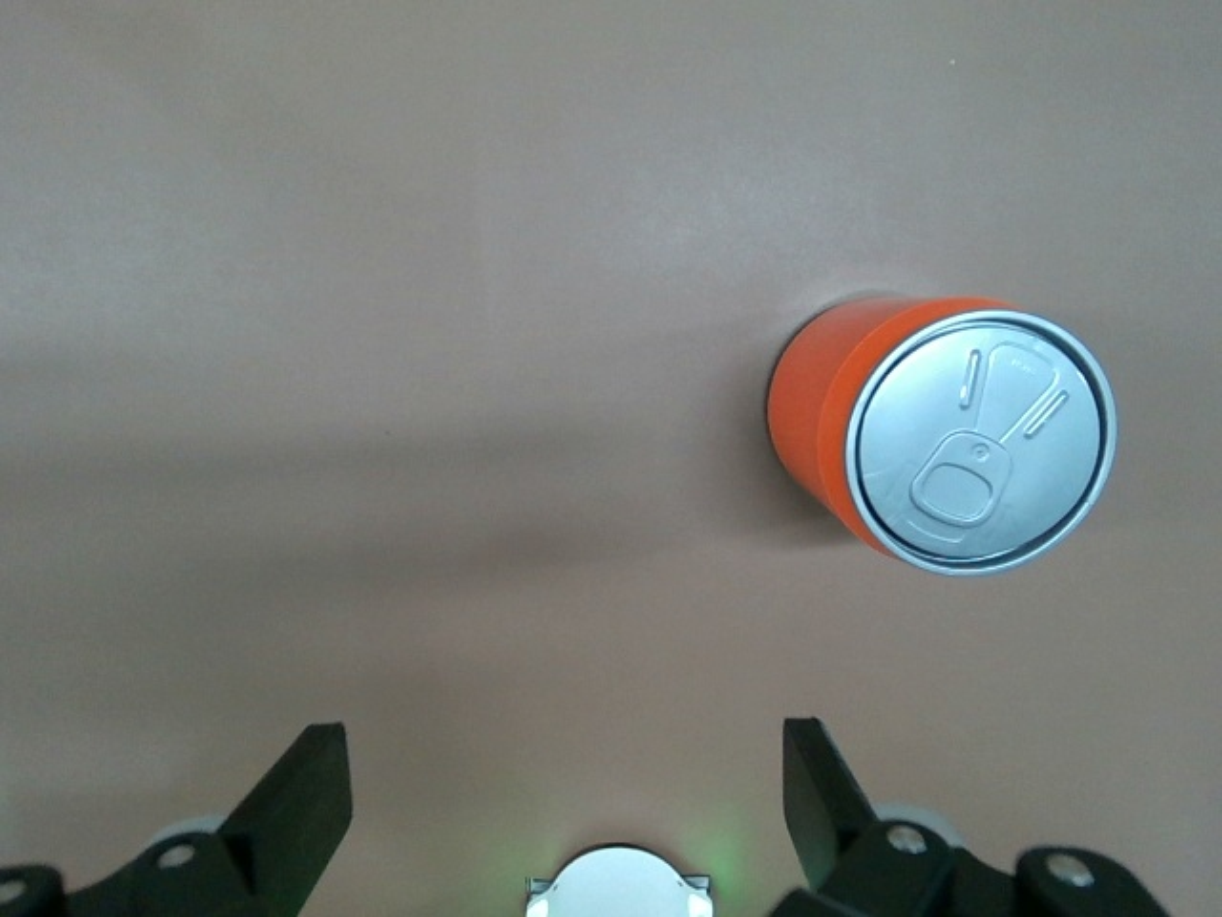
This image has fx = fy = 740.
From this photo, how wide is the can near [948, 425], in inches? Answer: 9.4 in
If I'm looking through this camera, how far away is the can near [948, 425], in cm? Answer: 45.0 cm
